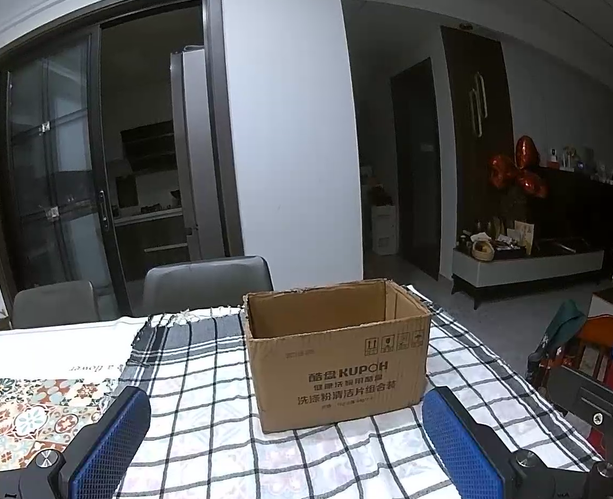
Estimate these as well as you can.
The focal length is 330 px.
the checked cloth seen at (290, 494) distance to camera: 0.29 m
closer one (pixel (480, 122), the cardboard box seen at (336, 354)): the cardboard box seen at (336, 354)
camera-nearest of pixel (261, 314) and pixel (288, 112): pixel (261, 314)
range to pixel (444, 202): 2.78 m
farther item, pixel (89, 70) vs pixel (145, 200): pixel (145, 200)
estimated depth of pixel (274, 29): 1.36 m
